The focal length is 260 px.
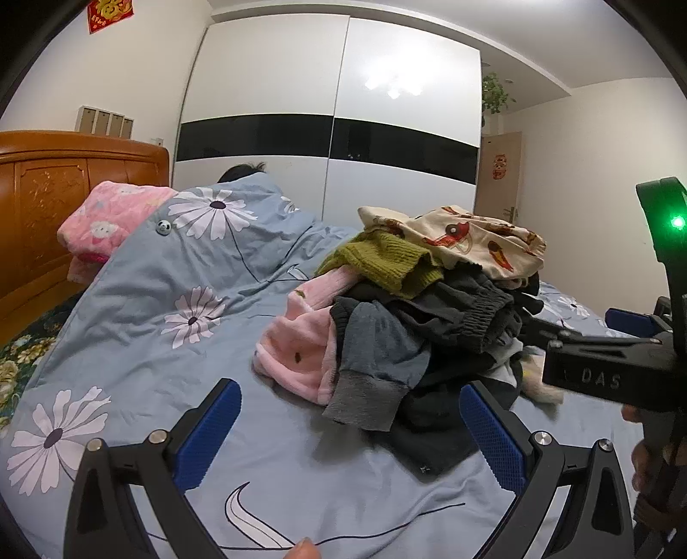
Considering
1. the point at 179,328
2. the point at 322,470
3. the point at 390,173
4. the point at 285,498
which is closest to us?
the point at 285,498

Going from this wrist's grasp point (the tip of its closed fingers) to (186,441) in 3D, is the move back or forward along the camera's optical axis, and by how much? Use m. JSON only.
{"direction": "back", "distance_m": 0.067}

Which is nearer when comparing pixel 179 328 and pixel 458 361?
pixel 458 361

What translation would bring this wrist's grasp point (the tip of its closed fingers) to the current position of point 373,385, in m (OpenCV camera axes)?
(0.025, 0.046, 0.120)

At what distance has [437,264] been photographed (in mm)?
347

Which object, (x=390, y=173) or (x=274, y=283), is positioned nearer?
(x=274, y=283)

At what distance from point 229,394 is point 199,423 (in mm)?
23

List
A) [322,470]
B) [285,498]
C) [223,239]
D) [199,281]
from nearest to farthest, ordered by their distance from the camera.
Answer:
[285,498]
[322,470]
[199,281]
[223,239]

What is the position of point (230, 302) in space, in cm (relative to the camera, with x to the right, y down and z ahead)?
(-24.6, 0.0, 51.2)

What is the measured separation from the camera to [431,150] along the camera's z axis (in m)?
1.477

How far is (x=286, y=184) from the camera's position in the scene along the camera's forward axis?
149.2cm

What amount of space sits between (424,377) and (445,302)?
102 mm

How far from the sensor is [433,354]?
1.021 feet

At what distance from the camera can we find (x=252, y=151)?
4.548 ft

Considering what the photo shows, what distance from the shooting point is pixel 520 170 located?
224.3 cm

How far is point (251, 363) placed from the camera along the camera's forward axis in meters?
0.372

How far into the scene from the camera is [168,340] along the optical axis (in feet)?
1.204

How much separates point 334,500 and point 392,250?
12.18 inches

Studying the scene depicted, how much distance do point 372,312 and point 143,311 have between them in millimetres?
404

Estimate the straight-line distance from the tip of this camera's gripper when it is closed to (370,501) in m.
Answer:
0.184

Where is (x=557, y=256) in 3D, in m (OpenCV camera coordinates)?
(2.030, -0.452, 1.946)

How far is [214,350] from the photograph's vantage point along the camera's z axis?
38.5 cm

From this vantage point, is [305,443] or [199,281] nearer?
[305,443]

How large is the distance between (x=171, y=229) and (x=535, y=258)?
0.642 m

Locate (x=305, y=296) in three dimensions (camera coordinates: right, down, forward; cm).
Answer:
(-6.4, -0.9, 39.5)

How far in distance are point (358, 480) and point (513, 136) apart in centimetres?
352.7

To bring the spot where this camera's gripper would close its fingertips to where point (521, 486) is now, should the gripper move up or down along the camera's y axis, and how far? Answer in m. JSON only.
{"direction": "down", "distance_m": 0.020}
